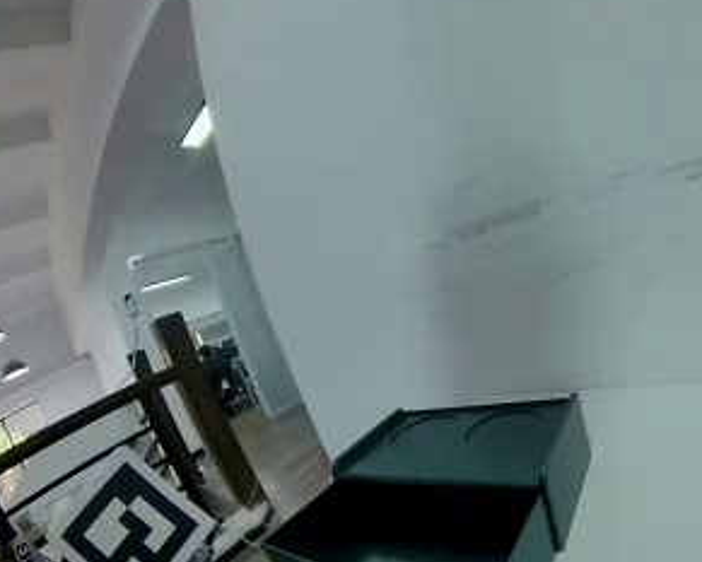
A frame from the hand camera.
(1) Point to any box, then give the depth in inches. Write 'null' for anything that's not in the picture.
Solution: (x=476, y=447), 11.9 inches
